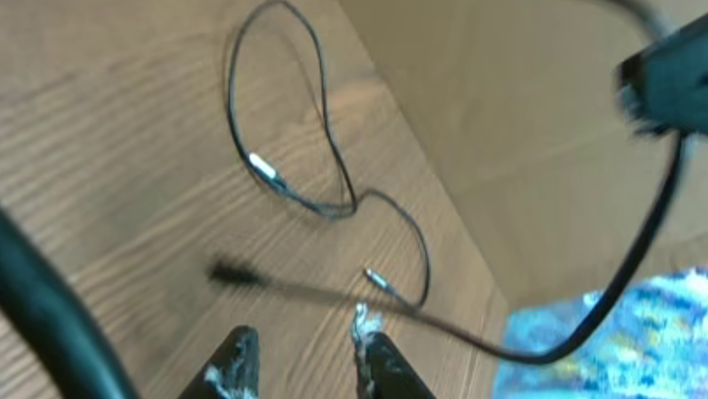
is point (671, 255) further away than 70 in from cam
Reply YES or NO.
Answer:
NO
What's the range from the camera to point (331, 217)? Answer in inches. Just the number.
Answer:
23.8
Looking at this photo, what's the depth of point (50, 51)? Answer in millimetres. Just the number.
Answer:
385
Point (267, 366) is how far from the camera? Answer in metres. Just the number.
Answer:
0.457
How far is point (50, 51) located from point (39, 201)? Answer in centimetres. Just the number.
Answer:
11.6
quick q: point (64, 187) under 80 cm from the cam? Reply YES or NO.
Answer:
YES
